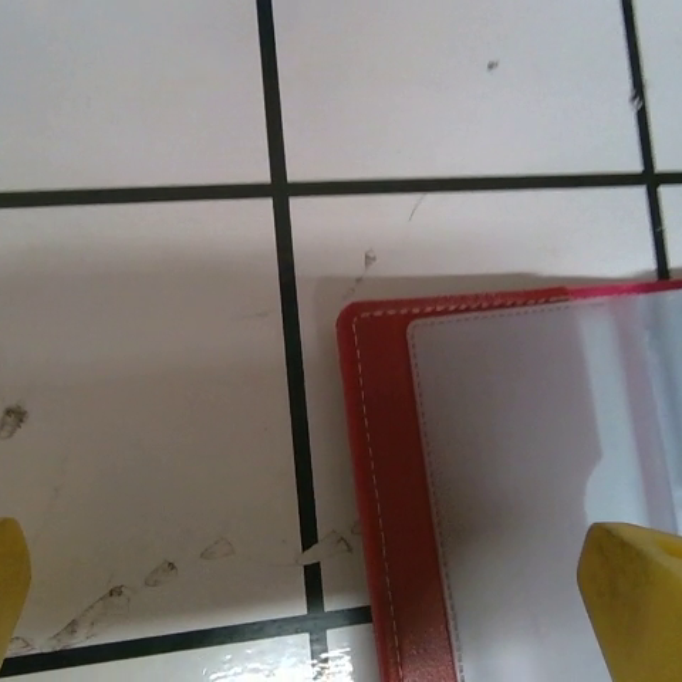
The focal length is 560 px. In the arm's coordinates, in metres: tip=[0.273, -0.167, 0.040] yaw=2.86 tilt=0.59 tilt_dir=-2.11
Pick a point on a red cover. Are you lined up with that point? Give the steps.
Red cover: pixel (385, 439)
Spot straight below the gripper: (277, 511)
Error right in the picture ≈ 0.023 m
Error up in the picture ≈ 0.016 m
Picture right, in the arm's axes = (cos(yaw), sin(yaw)) = (cos(2.86), sin(2.86)) = (-0.961, 0.278)
Picture up, in the arm's axes = (-sin(yaw), cos(yaw)) = (-0.278, -0.961)
Move = error right × picture right + error up × picture up = 0.023 × (-0.961, 0.278) + 0.016 × (-0.278, -0.961) = (-0.027, -0.009) m
Target = tip + move = (0.273, -0.167) + (-0.027, -0.009) = (0.246, -0.176) m
Length of the move = √((-0.027)² + (-0.009)²) = 0.028 m
Lined up (within 0.02 m)? 0.028 ≥ 0.02, so no
